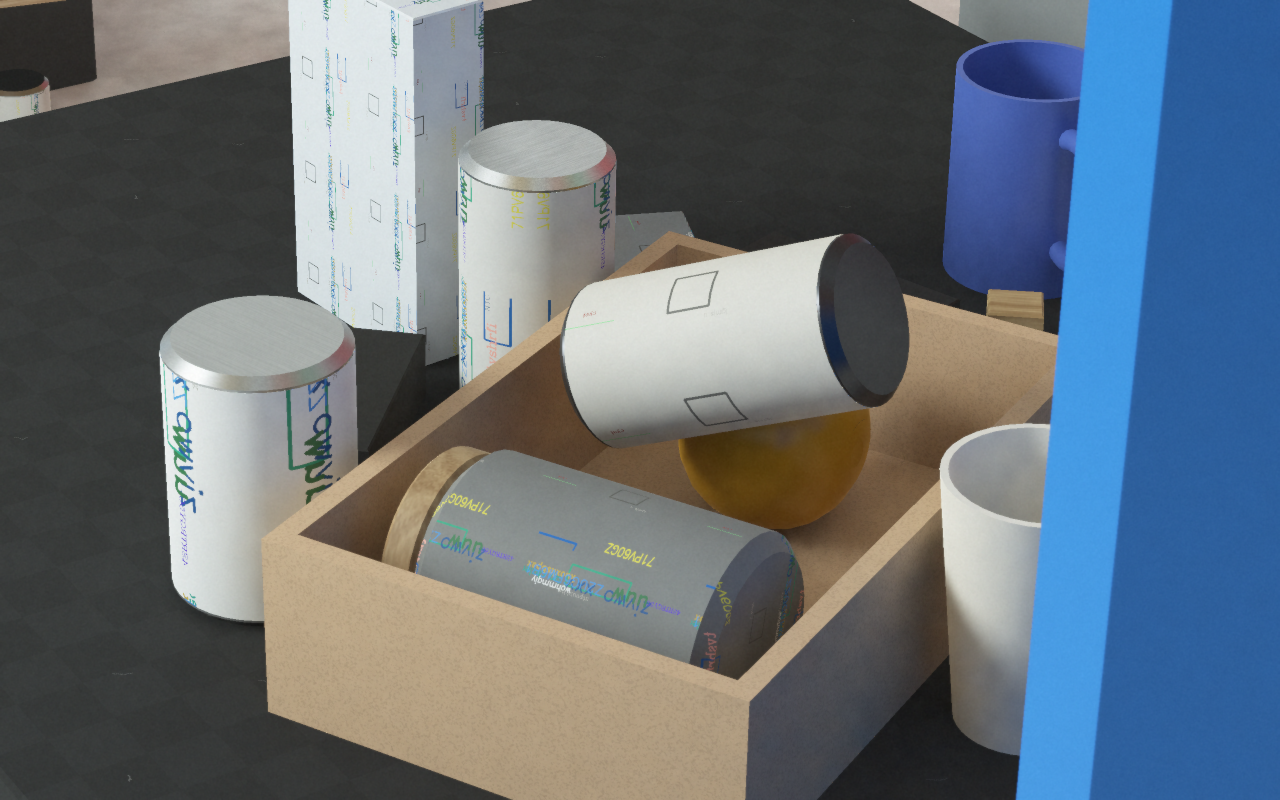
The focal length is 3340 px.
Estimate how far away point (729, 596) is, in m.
1.171
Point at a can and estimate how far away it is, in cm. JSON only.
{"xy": [529, 231], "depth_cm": 137.6}
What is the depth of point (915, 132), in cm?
171.3
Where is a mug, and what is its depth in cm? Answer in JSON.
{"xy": [1012, 165], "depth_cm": 151.9}
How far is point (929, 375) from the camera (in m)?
1.386
